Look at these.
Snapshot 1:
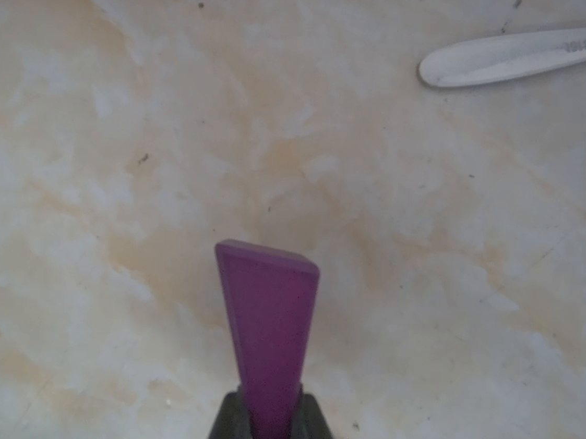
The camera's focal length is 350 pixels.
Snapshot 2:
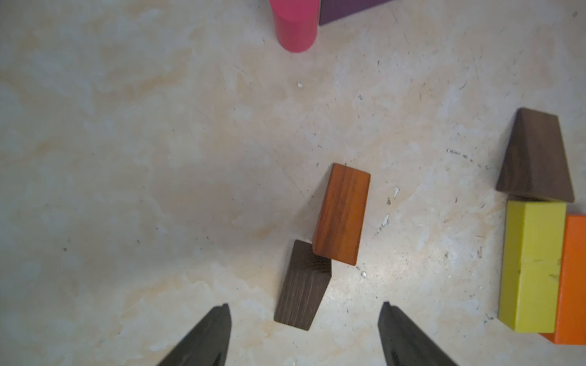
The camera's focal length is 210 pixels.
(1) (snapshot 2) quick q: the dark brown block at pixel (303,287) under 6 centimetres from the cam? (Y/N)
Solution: N
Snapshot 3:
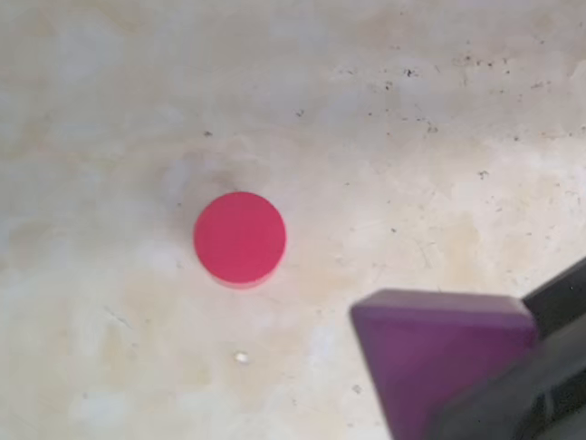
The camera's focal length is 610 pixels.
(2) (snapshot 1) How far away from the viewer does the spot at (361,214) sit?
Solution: Around 12.8 centimetres
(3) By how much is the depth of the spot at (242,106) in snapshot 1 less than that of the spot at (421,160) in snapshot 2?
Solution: 3.1 centimetres
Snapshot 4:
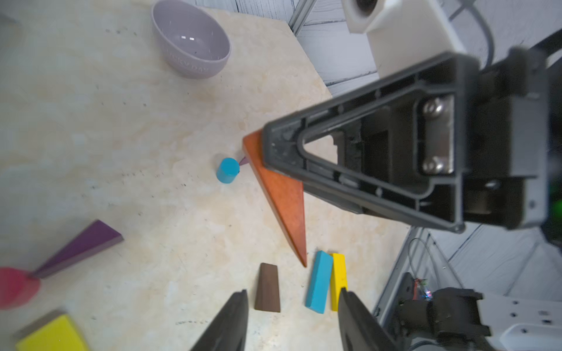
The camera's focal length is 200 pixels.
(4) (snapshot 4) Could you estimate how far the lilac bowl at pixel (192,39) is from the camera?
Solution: Around 34.0 centimetres
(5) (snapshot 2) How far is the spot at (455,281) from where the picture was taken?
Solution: Around 15.3 centimetres
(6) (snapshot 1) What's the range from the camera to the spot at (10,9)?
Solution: Around 11.2 centimetres
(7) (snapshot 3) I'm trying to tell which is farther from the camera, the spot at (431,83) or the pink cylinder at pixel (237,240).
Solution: The spot at (431,83)
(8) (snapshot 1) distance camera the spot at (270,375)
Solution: Around 8.7 centimetres
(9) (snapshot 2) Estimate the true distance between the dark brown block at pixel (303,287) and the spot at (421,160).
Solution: Around 12.2 centimetres
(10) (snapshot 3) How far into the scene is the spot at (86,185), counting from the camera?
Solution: Around 24.9 centimetres
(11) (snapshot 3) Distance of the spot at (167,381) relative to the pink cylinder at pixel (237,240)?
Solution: Around 5.8 centimetres
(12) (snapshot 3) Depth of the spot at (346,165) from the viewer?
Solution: Around 25.8 centimetres
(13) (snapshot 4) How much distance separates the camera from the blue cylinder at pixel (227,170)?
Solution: Around 28.8 centimetres
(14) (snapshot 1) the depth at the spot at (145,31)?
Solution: Around 11.8 centimetres
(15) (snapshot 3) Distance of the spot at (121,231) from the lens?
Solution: Around 24.7 centimetres
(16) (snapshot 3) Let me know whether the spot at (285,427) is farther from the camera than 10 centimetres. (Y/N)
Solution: Y
